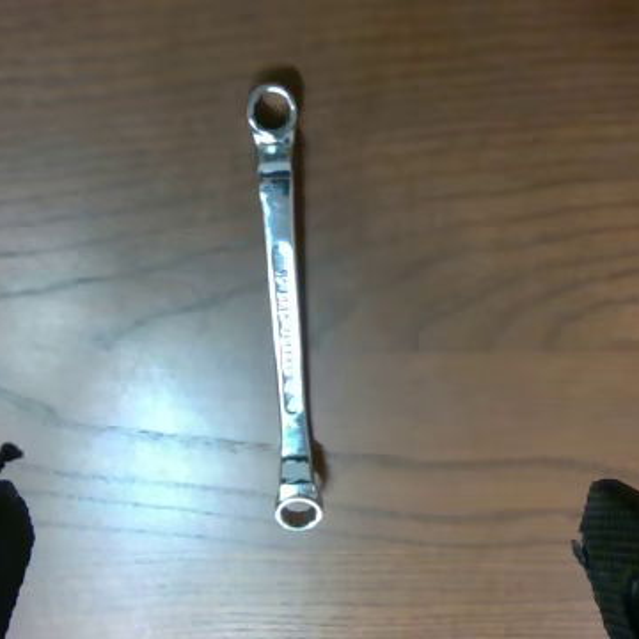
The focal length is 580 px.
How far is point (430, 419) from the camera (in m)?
0.225
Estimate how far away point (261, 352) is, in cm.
21.3
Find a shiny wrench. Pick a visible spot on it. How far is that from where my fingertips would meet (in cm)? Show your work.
Where the fingertips would meet: at (298, 528), depth ≈ 9.5 cm
Shiny wrench: at (299, 496), depth ≈ 22.1 cm
Forward = object depth - fingertip depth = 22.1 - 9.5 = 12.6 cm
Right of the fingertips ≈ 0.0 cm
Down from the fingertips ≈ 3.4 cm
Total distance = √(forward² + right² + down²) = √(12.6² + 0.0² + 3.4²) = 13.1 cm
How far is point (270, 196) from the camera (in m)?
0.180
